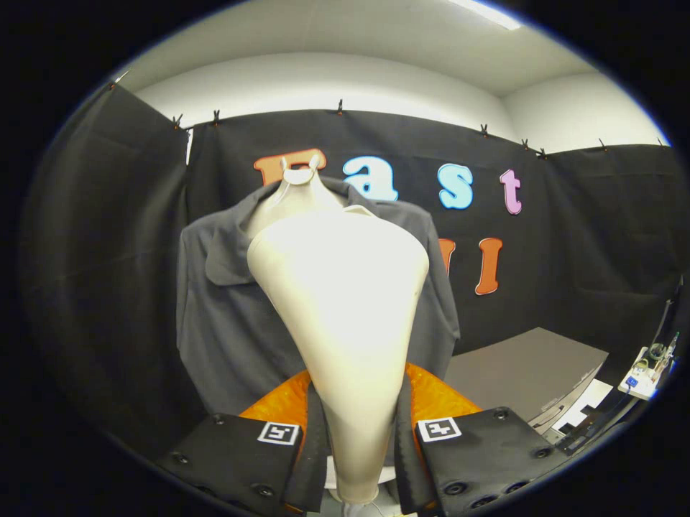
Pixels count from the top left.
(1) depth of the surface at (x=267, y=121)
(1) 1749 millimeters
(2) 3794 millimeters
(3) 372 millimeters
(4) 807 millimeters
Solution: 4
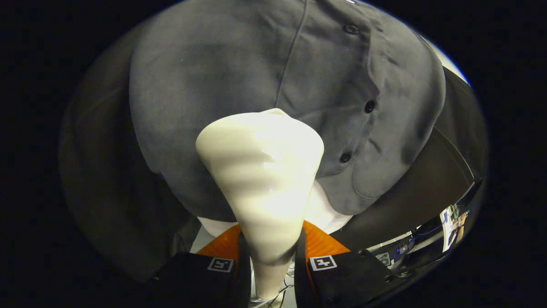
(2) depth of the grey button-front shirt at pixel (x=233, y=79)
(1) 129 millimeters
(2) 245 millimeters
(3) 894 millimeters
(4) 468 millimeters
Solution: 1
